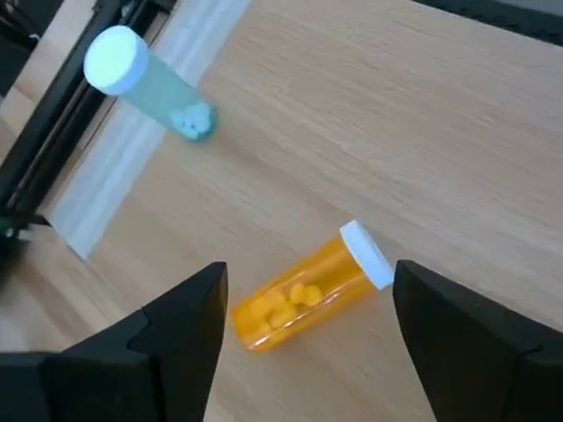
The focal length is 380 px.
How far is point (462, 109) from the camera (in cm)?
14.9
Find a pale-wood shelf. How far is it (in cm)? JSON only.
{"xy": [507, 152], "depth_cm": 14.0}
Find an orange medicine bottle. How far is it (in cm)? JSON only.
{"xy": [310, 291], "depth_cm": 14.4}
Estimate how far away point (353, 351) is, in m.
0.147
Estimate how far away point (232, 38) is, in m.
0.202
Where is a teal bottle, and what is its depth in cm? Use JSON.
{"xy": [147, 77], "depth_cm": 15.0}
